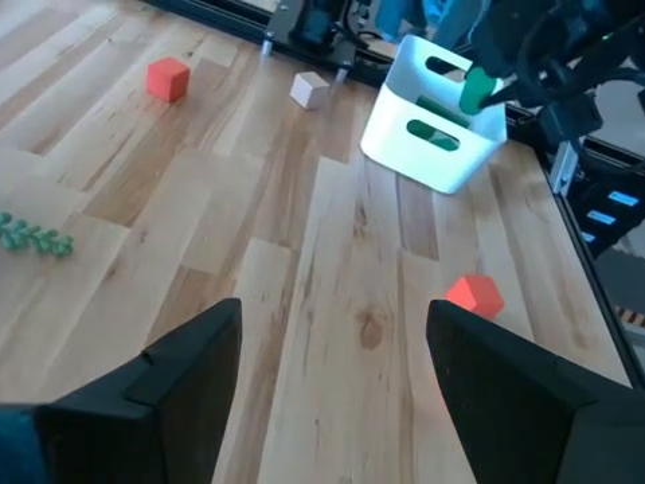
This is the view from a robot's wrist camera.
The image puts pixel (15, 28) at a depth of 44.1 centimetres.
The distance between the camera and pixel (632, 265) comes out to 217.3 centimetres.
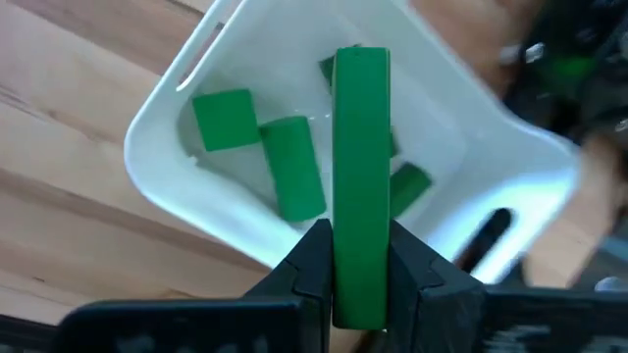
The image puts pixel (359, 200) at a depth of 8.3 centimetres.
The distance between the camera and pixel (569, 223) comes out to 30.1 centimetres.
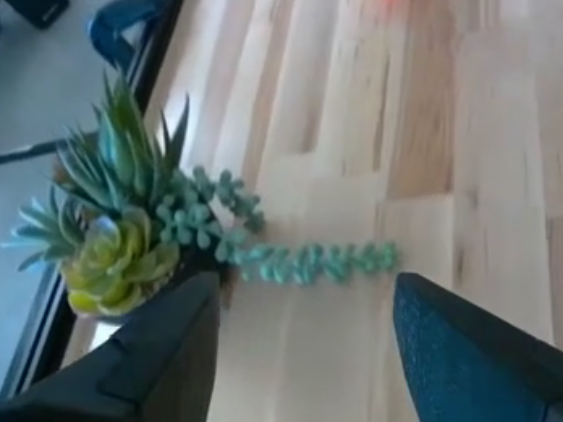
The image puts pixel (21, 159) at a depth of 256.9 centimetres.
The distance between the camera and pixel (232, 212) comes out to 35.8 centimetres.
